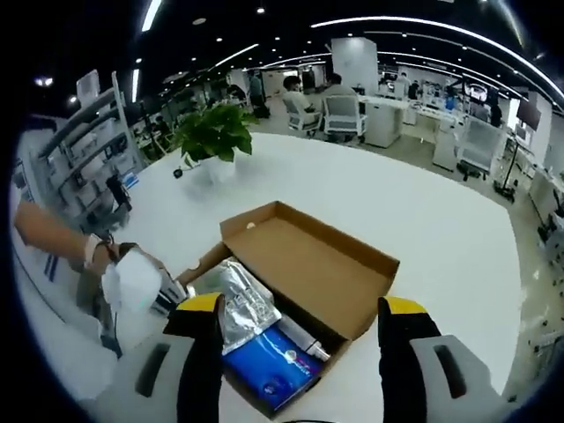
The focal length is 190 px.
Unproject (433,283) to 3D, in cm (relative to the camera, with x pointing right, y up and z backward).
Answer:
(29.7, -14.8, -30.0)

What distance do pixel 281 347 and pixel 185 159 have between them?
0.73 m

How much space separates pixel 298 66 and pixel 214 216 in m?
5.75

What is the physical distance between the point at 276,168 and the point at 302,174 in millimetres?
136

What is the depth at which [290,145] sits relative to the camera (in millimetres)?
960

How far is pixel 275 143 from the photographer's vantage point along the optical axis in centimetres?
103.4

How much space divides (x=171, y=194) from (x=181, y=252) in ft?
1.43

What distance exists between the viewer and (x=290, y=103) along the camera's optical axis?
8.297 ft

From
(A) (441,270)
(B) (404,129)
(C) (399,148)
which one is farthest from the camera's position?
(B) (404,129)

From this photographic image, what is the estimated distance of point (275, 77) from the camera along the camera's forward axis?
454.6 cm

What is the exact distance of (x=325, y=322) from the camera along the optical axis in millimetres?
214

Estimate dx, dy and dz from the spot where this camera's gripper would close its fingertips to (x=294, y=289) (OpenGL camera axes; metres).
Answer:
(-0.012, -0.057, -0.136)

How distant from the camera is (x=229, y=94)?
476.1 cm

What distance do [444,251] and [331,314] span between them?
0.35 metres

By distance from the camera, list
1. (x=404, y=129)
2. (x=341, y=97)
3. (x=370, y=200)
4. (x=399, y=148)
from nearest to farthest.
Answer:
(x=370, y=200) < (x=341, y=97) < (x=399, y=148) < (x=404, y=129)

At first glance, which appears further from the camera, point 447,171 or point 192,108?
point 192,108

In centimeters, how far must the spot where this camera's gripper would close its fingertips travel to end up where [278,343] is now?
16.3

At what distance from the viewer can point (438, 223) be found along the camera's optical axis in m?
0.42

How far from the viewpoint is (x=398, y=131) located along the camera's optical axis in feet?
9.23

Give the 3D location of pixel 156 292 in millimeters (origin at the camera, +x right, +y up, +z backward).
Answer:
(-187, -105, -182)

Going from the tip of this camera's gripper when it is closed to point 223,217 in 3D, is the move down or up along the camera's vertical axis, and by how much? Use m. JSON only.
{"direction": "up", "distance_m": 0.047}

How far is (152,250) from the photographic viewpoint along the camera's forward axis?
46.8cm

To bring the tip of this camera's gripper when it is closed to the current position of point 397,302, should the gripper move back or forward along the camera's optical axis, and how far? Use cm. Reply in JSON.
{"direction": "back", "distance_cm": 3.9}

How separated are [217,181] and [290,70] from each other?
5562 mm

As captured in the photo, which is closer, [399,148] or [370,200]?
[370,200]

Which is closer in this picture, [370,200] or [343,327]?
[343,327]

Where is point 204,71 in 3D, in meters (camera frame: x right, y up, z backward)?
(-2.713, 4.285, -3.858)
